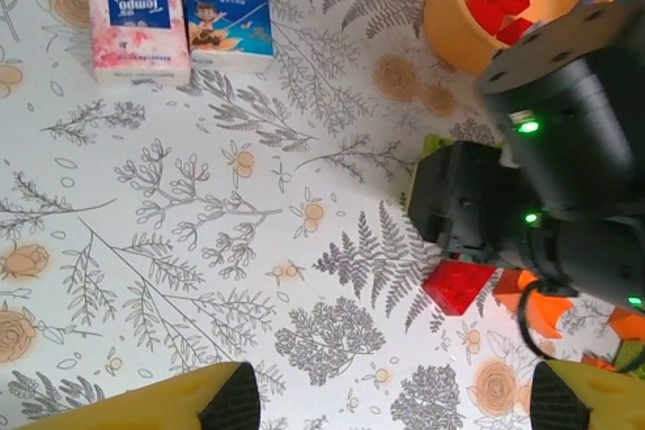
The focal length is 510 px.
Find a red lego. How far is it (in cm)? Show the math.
Position in the image: (454, 282)
Edges: (437, 265), (475, 295)
Size in pixels = √((475 - 437)² + (295 - 265)²) = 48 px
Physical size ≈ 3.6 cm
Depth = focal length × physical size / size in pixels = 510 × 3.6 / 48 = 38.2 cm
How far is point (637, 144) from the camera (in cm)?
16.3
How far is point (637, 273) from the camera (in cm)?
18.8
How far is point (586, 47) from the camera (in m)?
0.159
